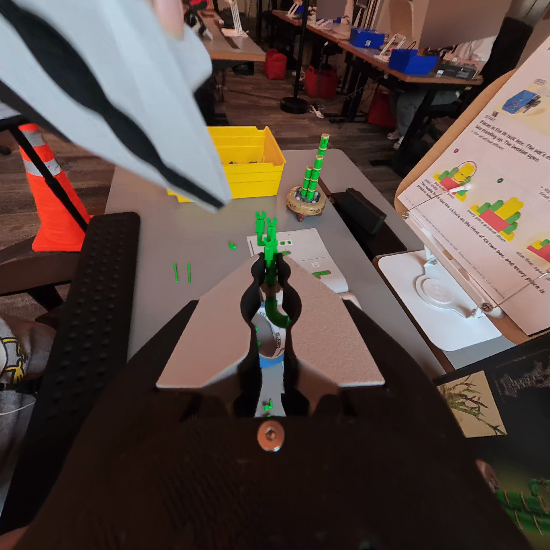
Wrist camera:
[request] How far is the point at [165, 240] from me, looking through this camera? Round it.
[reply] 20 inches
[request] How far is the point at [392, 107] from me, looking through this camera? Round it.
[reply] 97 inches
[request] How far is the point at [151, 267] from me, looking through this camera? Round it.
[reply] 18 inches
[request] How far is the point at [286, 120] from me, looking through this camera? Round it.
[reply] 112 inches
